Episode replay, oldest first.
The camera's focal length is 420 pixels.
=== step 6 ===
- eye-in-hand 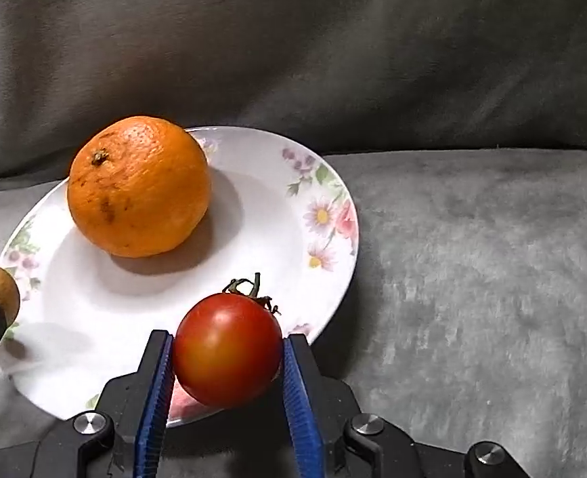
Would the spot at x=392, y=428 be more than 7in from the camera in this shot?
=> no
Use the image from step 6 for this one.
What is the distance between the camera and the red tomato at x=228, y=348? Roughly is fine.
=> 4in
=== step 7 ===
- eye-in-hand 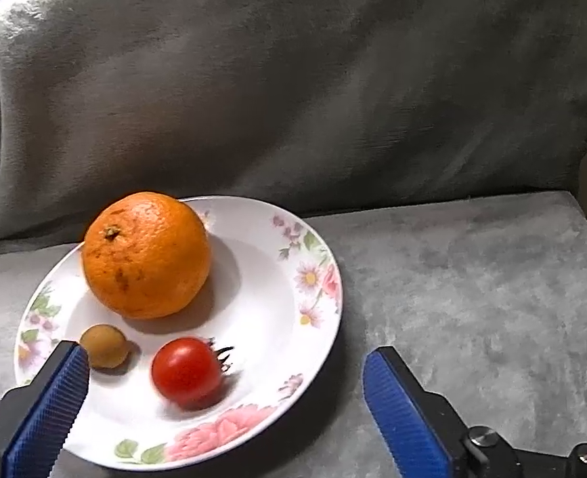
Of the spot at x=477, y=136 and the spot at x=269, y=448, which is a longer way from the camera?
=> the spot at x=477, y=136
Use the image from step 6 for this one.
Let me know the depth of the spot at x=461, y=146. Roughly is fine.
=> 10in
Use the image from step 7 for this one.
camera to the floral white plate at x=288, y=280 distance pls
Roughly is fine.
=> 9in
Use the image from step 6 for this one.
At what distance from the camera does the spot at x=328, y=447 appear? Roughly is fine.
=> 3in
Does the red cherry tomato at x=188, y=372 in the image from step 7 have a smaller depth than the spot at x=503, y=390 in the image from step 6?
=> no
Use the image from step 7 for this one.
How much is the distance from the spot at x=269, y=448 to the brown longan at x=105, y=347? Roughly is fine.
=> 4in
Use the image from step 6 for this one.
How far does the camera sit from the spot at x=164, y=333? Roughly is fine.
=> 4in
